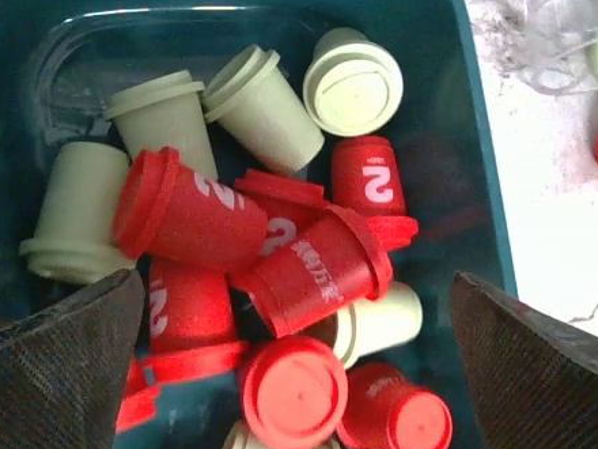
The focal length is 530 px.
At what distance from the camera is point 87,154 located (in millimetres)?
173

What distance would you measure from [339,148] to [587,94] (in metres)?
0.163

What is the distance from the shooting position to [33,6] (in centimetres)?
17.7

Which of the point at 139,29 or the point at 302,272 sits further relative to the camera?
the point at 139,29

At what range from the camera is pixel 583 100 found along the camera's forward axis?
28.4cm

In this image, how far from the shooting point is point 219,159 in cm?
21.1

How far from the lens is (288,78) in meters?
0.221

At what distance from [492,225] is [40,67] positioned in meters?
0.170

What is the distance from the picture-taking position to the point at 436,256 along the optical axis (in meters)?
0.207

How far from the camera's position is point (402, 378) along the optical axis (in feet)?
0.685

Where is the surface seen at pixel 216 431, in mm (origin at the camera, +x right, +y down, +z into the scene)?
(-32, 80, 206)

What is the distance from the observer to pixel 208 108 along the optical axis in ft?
0.625

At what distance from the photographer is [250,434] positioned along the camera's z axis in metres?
0.187

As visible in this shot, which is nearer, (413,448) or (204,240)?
(204,240)

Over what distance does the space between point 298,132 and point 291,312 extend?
6.8 centimetres

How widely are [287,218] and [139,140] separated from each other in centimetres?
5.6

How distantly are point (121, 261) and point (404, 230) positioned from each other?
102mm

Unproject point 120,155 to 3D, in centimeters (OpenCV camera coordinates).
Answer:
(-6.0, -2.3, 17.7)

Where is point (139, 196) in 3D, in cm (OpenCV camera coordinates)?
(-4.6, -0.8, 15.3)

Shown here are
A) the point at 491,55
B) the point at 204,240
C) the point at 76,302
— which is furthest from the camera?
the point at 491,55

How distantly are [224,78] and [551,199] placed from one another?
0.592 ft

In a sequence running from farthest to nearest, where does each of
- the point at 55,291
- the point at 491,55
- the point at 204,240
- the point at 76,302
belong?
1. the point at 491,55
2. the point at 55,291
3. the point at 204,240
4. the point at 76,302

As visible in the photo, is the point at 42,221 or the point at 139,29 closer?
the point at 42,221
